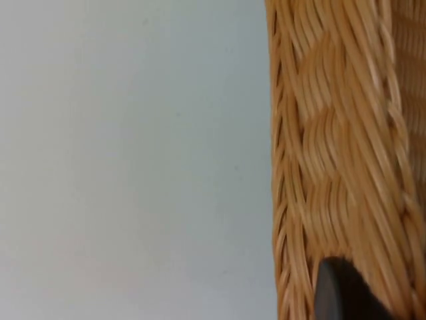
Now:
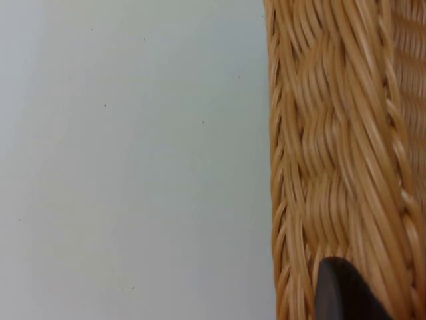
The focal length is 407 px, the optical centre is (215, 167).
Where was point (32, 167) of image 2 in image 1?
out of view
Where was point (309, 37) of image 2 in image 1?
moved
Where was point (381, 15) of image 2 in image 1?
moved
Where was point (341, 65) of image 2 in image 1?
moved
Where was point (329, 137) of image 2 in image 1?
moved
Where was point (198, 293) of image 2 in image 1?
out of view
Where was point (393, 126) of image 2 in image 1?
moved
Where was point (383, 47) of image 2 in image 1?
moved
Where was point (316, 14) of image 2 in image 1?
moved
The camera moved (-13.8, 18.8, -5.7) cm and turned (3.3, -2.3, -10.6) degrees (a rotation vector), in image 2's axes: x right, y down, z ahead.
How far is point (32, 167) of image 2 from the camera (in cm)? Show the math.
Same point in image 1: out of view, so can't triangulate
Depth by eye: about 21.5 cm
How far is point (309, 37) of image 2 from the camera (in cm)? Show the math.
Same point in image 1: it moved, so can't triangulate
Depth by eye: about 14.8 cm
